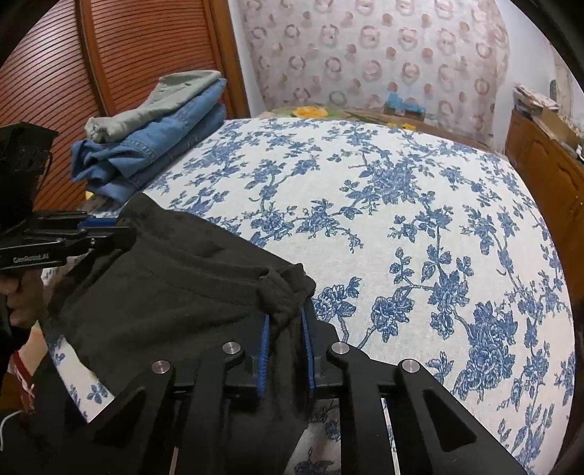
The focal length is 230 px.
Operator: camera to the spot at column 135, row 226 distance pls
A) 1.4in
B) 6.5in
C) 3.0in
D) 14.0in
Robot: B
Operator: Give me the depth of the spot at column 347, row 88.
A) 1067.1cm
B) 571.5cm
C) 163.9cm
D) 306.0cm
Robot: C
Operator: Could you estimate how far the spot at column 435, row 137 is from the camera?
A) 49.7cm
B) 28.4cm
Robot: B
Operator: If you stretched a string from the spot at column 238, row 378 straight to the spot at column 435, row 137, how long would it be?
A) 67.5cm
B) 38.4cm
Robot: B
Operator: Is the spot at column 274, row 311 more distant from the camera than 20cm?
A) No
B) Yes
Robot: A
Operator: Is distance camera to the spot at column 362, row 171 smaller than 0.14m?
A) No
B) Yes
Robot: A
